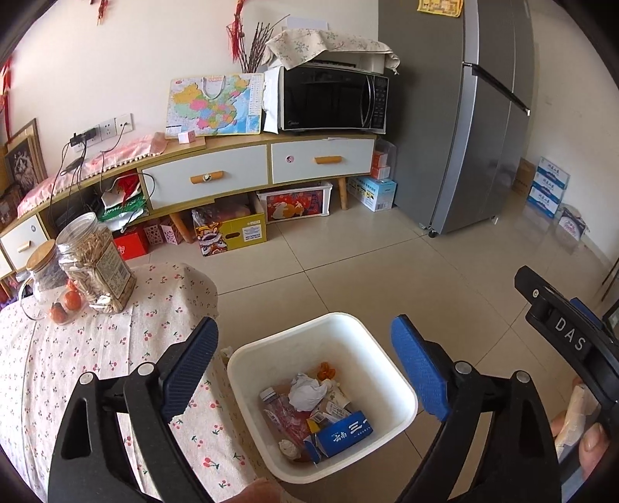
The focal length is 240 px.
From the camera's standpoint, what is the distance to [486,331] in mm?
623

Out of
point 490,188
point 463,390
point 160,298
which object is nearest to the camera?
point 463,390

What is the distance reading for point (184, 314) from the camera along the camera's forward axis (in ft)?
1.052

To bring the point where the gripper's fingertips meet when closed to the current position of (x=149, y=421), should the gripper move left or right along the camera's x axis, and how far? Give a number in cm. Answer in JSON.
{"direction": "left", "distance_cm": 4.3}

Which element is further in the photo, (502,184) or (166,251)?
(502,184)

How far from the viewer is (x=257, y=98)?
818 mm

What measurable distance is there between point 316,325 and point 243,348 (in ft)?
0.404

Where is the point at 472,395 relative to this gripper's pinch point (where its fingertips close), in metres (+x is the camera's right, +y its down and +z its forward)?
(0.053, 0.009, -0.079)

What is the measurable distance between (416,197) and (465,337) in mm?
698

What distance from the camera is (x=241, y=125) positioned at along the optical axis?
2.799ft

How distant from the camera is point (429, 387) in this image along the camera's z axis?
68mm

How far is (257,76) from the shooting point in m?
0.777

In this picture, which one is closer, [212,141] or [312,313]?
[312,313]

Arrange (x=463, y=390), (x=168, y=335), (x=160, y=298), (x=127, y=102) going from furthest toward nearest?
(x=127, y=102) > (x=160, y=298) > (x=168, y=335) > (x=463, y=390)

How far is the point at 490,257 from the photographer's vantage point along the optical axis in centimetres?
92.9

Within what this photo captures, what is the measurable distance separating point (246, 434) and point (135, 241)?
93.9cm

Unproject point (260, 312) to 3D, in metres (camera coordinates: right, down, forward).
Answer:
(-0.136, 0.172, 0.707)

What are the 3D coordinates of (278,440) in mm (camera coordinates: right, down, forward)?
(-51, 363, 365)

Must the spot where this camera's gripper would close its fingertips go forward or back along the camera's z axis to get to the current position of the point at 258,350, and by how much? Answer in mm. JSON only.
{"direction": "forward", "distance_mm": 212}

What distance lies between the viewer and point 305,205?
108.2 centimetres

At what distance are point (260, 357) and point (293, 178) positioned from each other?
75.6 centimetres

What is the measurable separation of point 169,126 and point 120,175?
30.2 cm

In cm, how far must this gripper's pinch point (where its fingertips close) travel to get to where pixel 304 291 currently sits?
65.3

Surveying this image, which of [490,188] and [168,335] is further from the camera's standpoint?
[490,188]

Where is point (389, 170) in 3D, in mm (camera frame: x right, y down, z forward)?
(440, -446, 1133)

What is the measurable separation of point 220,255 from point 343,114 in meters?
0.733

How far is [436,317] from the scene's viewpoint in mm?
691
